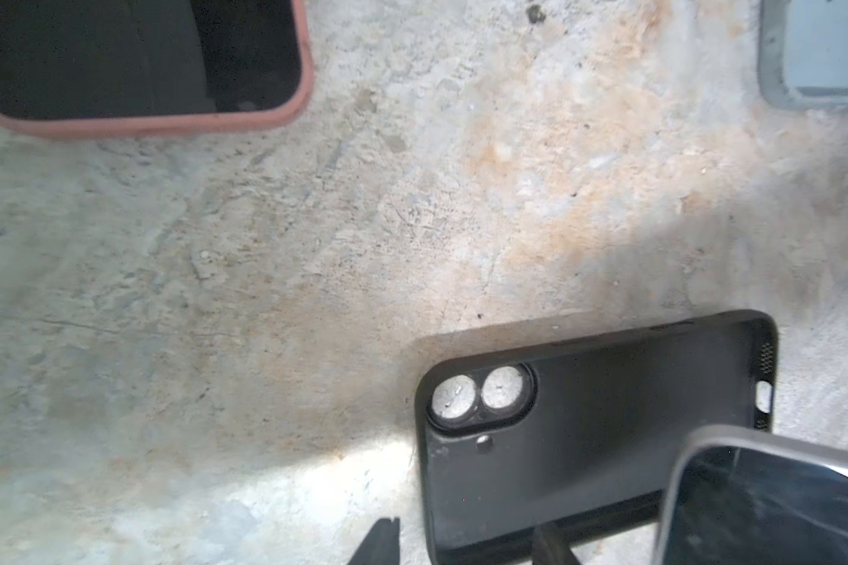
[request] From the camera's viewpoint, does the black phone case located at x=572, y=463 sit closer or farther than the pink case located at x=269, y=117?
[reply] Farther.
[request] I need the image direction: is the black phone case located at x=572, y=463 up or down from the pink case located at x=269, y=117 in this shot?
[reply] Down.
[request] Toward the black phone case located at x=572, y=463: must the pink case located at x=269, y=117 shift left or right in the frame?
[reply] Right.
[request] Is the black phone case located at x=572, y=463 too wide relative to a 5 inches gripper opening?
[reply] Nope.
